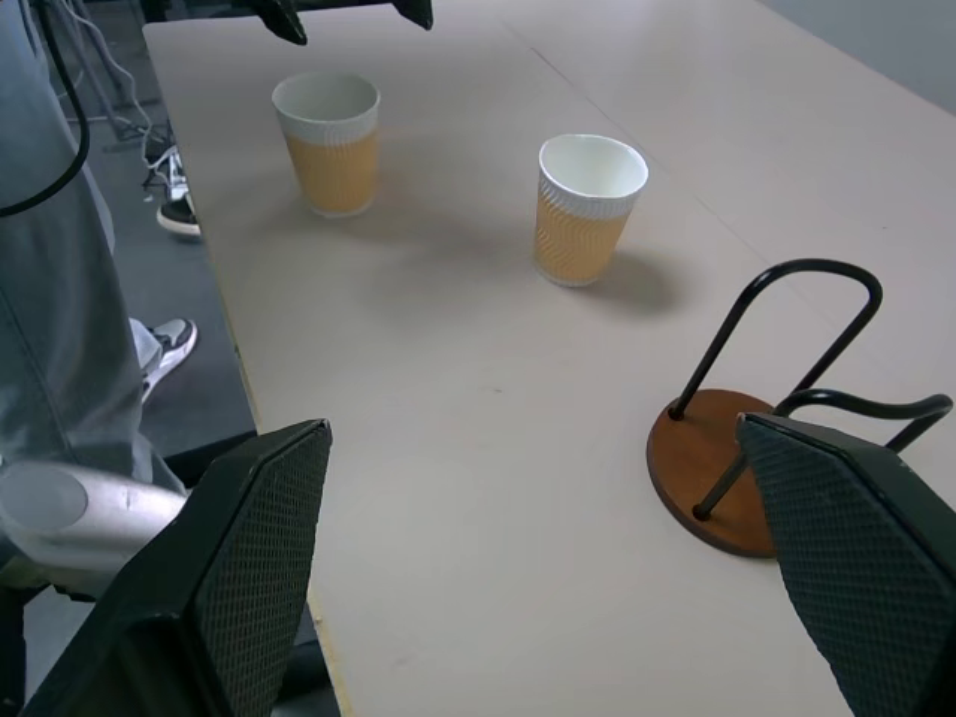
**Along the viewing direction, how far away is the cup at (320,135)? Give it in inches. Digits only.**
15.3

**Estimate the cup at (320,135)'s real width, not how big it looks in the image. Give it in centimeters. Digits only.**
6.2

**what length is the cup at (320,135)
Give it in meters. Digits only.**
0.106

